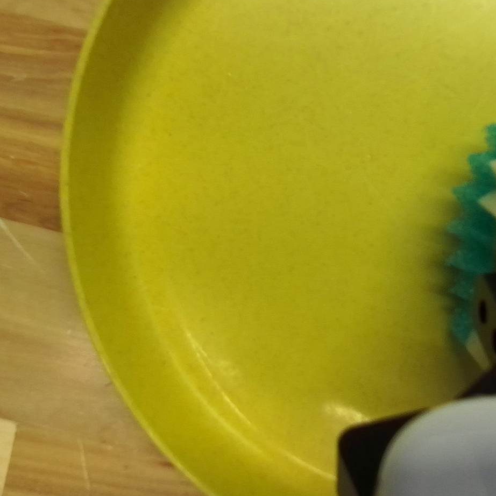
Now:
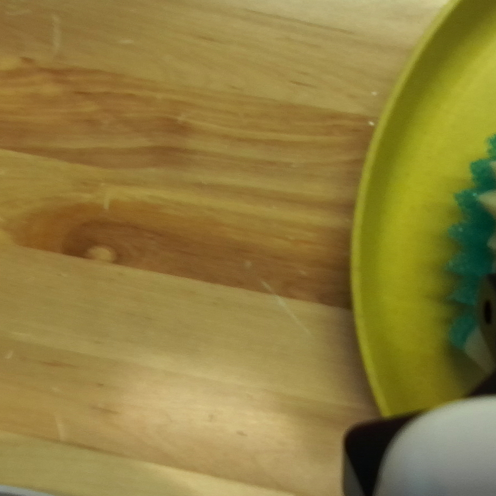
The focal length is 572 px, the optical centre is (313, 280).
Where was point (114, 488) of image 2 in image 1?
out of view
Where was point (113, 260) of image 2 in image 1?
out of view
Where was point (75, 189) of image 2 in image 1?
out of view
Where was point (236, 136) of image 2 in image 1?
out of view
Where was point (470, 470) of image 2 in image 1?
on the gripper
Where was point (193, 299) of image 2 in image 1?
out of view
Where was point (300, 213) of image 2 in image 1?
[22, 131]
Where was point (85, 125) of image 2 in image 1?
out of view
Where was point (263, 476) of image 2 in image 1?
out of view
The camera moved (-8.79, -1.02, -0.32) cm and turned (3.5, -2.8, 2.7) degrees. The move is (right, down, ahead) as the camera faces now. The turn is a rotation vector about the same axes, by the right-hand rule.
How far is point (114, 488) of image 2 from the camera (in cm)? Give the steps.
In image 1: out of view, so can't triangulate
Depth by eye ≈ 21.5 cm
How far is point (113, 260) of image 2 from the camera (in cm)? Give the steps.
In image 1: out of view, so can't triangulate
Depth by eye ≈ 21.3 cm
